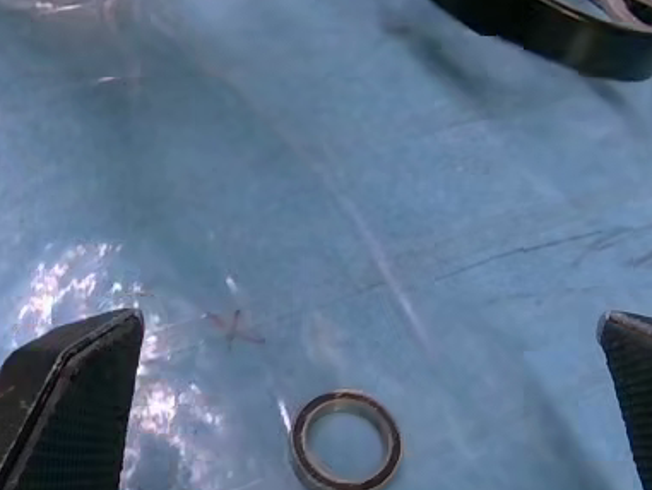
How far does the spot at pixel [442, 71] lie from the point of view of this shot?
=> Approximately 7.7 in.
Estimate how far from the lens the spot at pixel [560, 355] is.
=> The spot at pixel [560, 355] sits about 5.5 in away.
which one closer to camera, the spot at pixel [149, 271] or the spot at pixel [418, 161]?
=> The spot at pixel [149, 271].
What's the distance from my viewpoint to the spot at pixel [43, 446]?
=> Close to 2.6 in.
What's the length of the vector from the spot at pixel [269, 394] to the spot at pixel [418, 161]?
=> 2.9 in or so.
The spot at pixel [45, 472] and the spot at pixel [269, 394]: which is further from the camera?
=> I think the spot at pixel [269, 394].
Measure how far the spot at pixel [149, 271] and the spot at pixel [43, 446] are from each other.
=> Straight line: 3.1 in.
